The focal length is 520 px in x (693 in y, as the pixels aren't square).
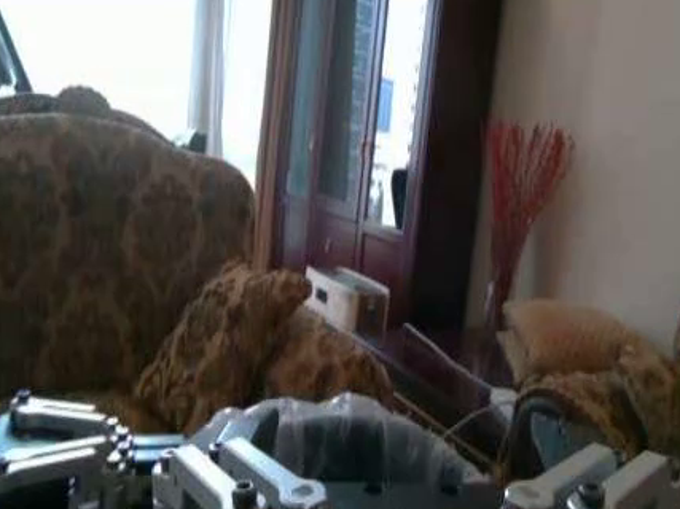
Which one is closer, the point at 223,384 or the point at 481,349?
the point at 223,384

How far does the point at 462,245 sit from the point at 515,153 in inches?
19.87

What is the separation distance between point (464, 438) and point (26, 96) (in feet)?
5.127

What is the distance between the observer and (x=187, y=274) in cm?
163.3

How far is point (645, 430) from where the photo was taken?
121.7 centimetres

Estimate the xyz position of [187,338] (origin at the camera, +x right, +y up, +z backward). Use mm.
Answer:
(-409, -168, -1424)

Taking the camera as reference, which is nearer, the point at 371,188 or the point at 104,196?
the point at 104,196

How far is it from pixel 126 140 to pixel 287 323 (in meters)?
0.666

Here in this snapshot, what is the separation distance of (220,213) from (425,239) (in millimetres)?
1159

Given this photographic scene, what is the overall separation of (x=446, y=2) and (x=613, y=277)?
1.204 m

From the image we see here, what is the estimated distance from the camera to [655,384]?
1236 mm

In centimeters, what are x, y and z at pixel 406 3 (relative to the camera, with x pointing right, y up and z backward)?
(35.0, 97.7, -267.4)

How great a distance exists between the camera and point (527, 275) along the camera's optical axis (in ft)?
7.930

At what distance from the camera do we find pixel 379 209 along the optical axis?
9.158 feet

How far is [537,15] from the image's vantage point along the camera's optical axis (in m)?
2.457

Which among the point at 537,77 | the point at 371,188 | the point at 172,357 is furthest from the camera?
the point at 371,188

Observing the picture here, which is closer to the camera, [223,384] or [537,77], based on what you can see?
[223,384]

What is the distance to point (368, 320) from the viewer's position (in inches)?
91.58

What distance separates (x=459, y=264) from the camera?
8.790 ft

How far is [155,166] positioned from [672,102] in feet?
6.158

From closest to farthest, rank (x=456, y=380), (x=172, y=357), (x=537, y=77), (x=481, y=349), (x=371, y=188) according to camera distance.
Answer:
(x=172, y=357), (x=456, y=380), (x=481, y=349), (x=537, y=77), (x=371, y=188)

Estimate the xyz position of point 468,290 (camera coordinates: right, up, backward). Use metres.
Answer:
(0.690, -0.142, -2.730)

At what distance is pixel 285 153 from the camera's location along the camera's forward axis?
3.836 meters
